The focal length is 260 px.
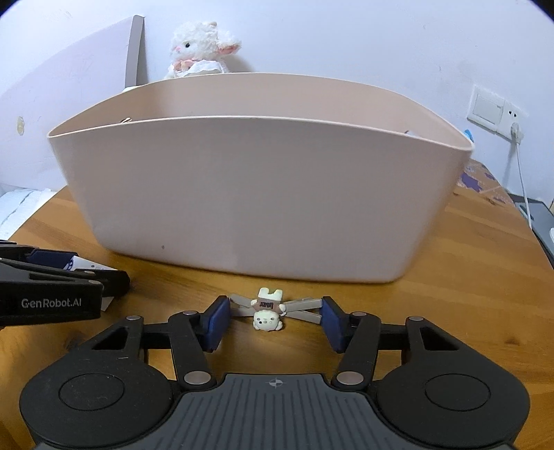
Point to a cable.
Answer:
(520,167)

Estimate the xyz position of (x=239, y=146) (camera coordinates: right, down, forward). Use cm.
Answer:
(-1.6, -4.1, 10.5)

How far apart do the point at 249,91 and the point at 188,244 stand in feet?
0.68

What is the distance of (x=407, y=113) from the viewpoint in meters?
0.21

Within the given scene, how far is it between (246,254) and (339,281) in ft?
0.25

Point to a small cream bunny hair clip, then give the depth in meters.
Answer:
(266, 313), 0.153 meters

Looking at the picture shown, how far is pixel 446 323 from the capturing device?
0.525ft

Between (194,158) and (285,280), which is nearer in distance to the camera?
(194,158)

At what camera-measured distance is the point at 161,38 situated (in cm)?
44.5

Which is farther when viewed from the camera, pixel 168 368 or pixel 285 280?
pixel 285 280

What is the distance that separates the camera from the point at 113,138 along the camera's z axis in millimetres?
104

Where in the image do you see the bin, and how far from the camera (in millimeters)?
(260, 193), 123 millimeters

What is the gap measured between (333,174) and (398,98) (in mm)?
191

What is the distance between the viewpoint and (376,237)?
14.2cm

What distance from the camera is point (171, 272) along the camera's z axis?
18.9 cm

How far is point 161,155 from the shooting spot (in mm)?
110

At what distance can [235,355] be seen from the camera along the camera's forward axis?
144mm

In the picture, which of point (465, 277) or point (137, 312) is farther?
point (465, 277)

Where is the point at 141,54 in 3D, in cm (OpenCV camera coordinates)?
(-35.8, -50.0, 47.9)

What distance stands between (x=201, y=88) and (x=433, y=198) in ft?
0.90
